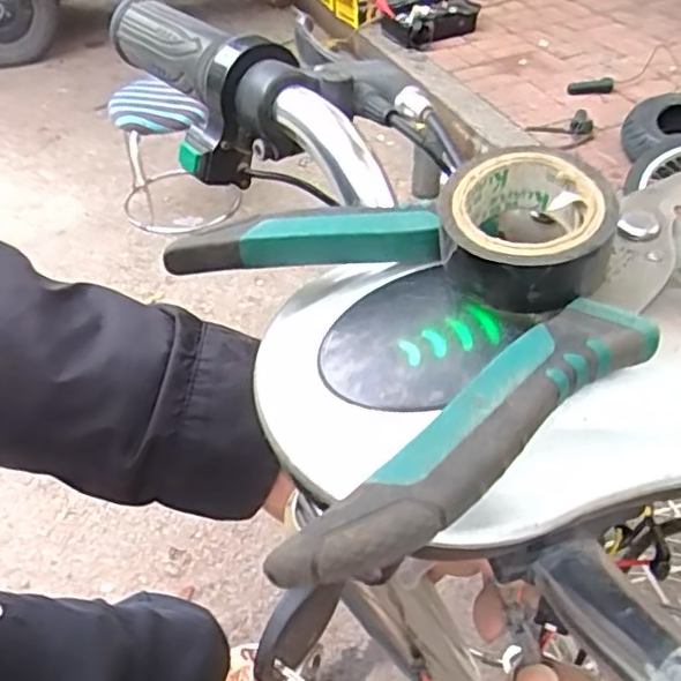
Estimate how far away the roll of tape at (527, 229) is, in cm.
18.4
